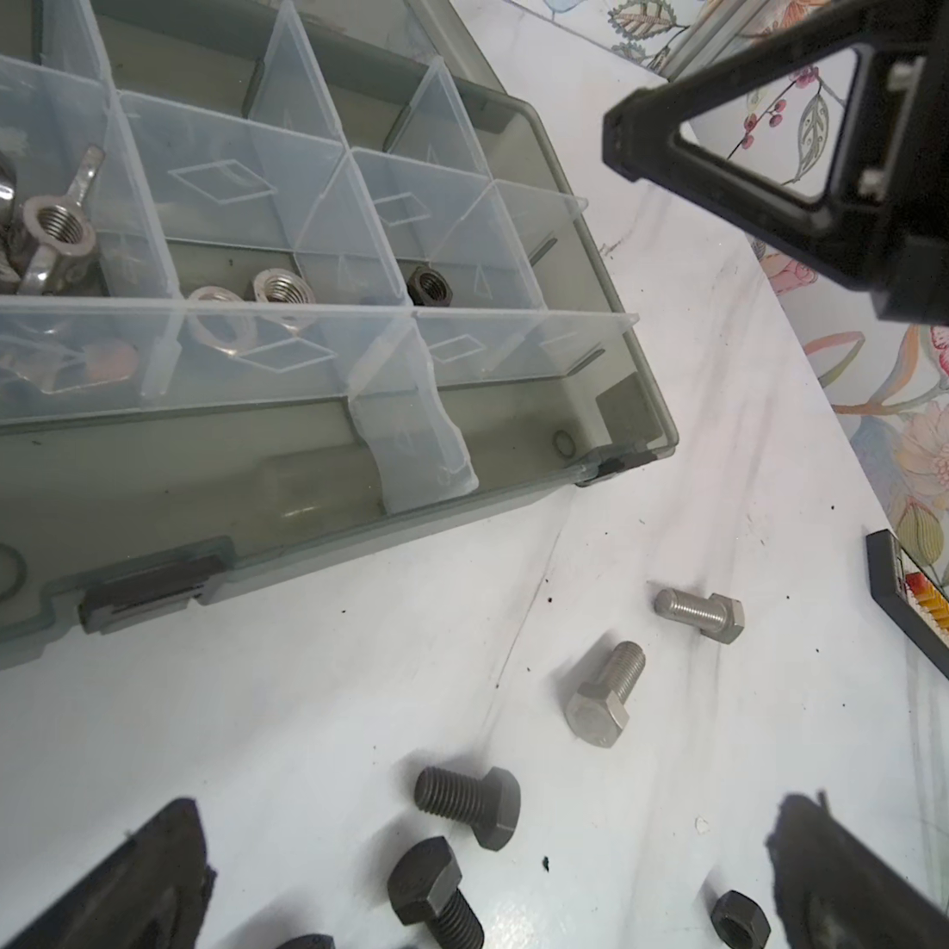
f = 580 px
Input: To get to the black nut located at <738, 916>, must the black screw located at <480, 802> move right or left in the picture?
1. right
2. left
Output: 1
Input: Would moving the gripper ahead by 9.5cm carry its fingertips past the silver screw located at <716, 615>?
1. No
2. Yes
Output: 1
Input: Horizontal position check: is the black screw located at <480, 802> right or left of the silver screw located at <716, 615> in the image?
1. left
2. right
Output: 1
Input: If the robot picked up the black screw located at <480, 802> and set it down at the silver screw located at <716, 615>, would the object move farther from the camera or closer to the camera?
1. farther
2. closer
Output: 1
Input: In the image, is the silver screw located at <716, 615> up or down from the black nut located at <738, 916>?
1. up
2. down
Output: 1
